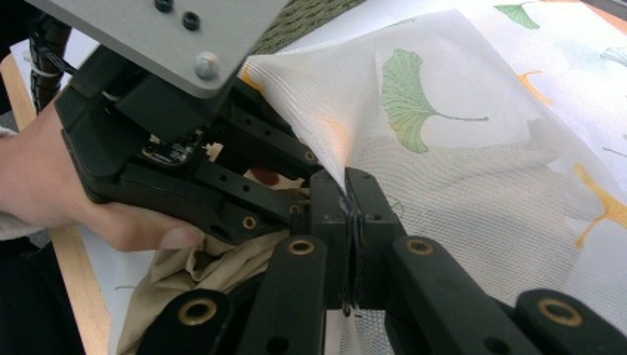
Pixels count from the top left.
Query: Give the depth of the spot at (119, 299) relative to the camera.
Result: The depth is 23.4 cm.
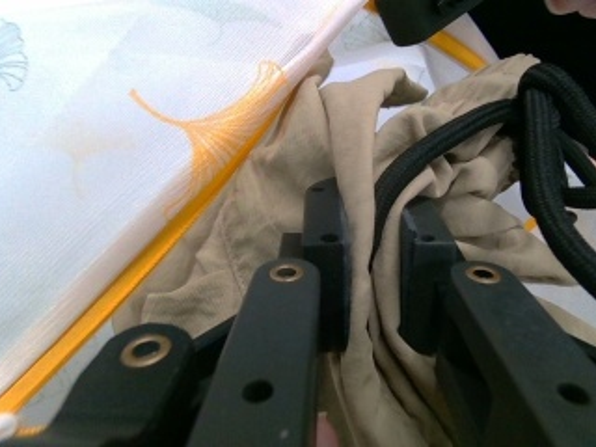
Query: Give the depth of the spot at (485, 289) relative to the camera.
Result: The depth is 6.6 cm.
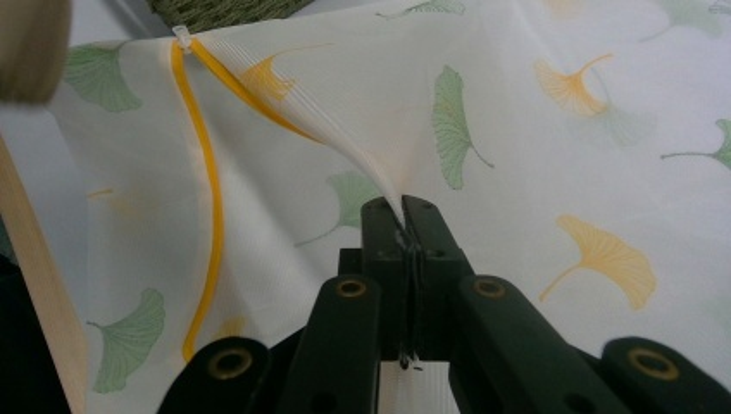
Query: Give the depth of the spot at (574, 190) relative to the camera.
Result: The depth is 22.2 cm.
